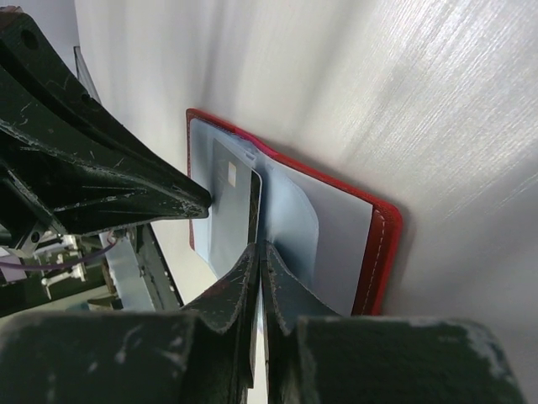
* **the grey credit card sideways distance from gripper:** left by 0.012 meters
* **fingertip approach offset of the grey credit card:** 0.030 meters
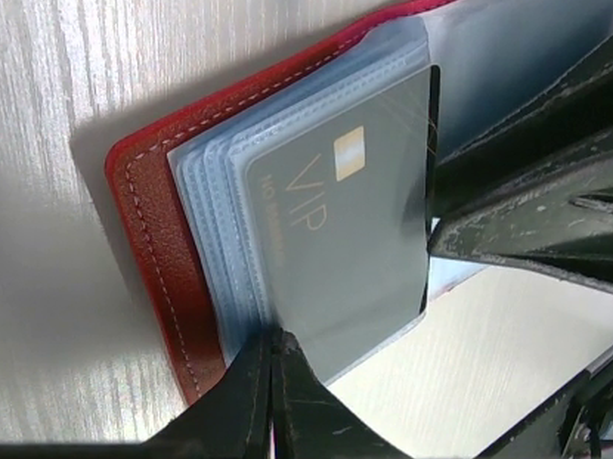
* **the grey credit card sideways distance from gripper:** right by 0.015 meters
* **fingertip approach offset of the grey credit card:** 0.018 meters
